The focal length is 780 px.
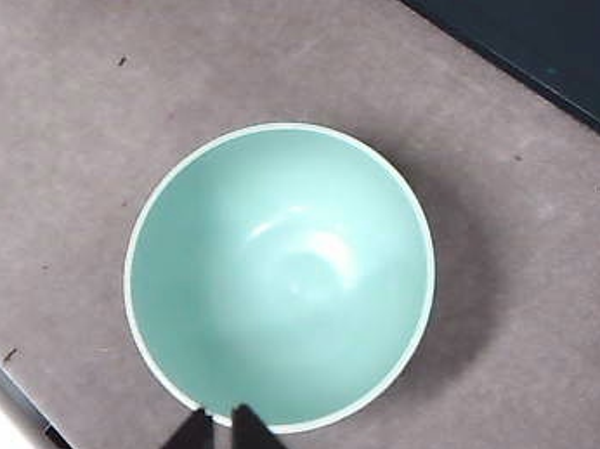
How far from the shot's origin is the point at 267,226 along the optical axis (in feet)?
1.13

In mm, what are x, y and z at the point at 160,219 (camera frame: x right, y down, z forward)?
(-56, -2, 308)

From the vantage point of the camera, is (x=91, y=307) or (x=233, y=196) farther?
(x=91, y=307)

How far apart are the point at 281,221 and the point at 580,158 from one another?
0.415 feet

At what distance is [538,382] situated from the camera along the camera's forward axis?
0.32 metres

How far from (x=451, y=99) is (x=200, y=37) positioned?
0.418ft

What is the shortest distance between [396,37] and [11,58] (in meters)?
0.20

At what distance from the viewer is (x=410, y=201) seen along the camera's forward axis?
0.978 feet

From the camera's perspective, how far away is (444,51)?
366 millimetres

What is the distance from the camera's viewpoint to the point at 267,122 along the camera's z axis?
0.37 metres

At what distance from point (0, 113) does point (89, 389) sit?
156 mm

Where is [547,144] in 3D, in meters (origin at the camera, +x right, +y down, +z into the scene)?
(0.104, -0.034, 0.347)

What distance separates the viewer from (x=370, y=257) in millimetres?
333

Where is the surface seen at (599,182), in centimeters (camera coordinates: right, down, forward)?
(12.2, -1.7, 33.8)

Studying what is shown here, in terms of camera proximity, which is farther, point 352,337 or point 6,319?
point 6,319

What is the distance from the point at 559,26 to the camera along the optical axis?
1.168ft

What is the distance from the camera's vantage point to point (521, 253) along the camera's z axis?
336mm

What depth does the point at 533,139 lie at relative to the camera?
1.142 ft

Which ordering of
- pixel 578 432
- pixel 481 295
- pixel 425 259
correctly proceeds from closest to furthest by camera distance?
pixel 425 259
pixel 578 432
pixel 481 295

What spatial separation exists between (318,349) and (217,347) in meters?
0.04

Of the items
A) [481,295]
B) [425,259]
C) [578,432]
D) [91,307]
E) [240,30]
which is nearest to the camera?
[425,259]

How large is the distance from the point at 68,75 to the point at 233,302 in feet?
0.52

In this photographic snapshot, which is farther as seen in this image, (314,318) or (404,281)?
(314,318)
